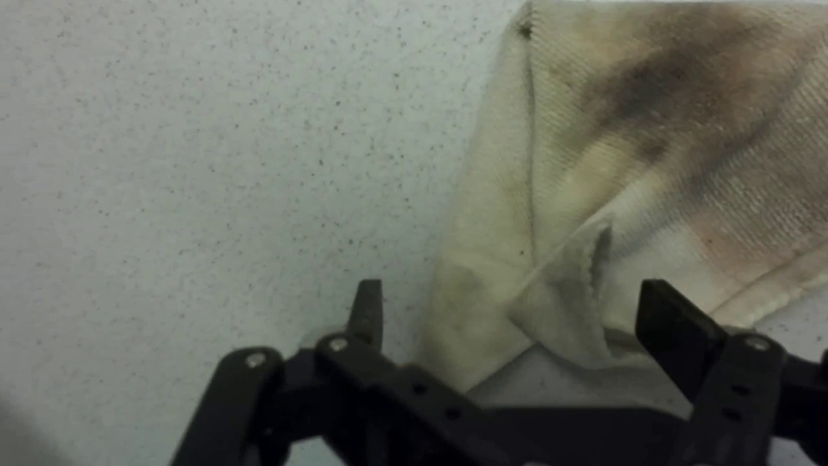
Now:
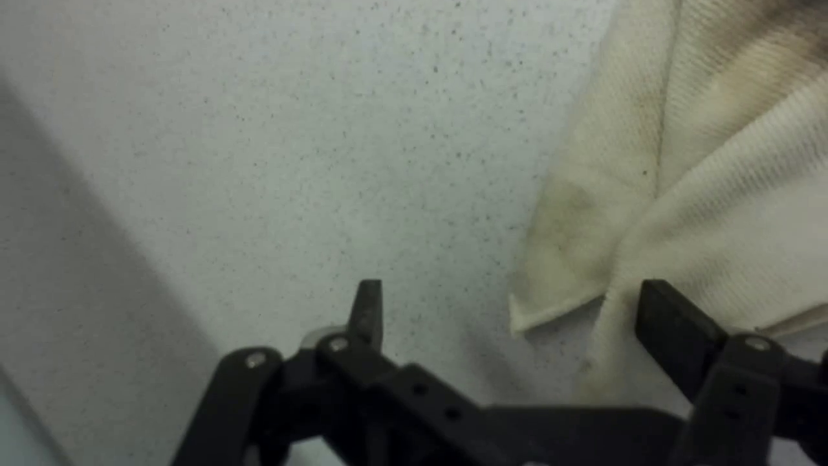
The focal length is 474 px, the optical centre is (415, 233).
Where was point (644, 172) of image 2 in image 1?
[521, 252]
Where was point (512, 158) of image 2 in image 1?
[402, 244]
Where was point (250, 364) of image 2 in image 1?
on the gripper
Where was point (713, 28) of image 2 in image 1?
[562, 134]
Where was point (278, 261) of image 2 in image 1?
[159, 362]
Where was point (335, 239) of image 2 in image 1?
[225, 333]
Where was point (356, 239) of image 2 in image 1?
[248, 332]
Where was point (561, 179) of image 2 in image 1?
[450, 262]
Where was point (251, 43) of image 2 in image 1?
[115, 135]
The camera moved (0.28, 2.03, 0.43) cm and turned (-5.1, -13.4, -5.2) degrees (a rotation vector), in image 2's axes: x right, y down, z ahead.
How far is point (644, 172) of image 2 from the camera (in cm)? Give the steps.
Same point in image 1: (521, 252)
Lens distortion: small
With the camera's turn undone = (521, 252) rotated by (5.1, 13.4, 5.2) degrees = (646, 225)
Disparity in y = 225 − 172 = 53 px
Pixels from centre = 225 − 233 = -8 px
Depth = (focal length × move down − pixels from centre × move ahead) ÷ disparity = (474 × 2.03 − (-8) × 0.43) ÷ 53 = (962.22 − (-3.44)) ÷ 53 = 965.66 ÷ 53 = 18.2 cm
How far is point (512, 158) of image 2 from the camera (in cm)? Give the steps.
Same point in image 1: (402, 244)
Lens distortion: small
With the camera's turn undone = (402, 244) rotated by (5.1, 13.4, 5.2) degrees = (515, 205)
Disparity in y = 205 − 158 = 47 px
Pixels from centre = 205 − 233 = -28 px
Depth = (focal length × move down − pixels from centre × move ahead) ÷ disparity = (474 × 2.03 − (-28) × 0.43) ÷ 47 = (962.22 − (-12.04)) ÷ 47 = 974.26 ÷ 47 = 20.7 cm
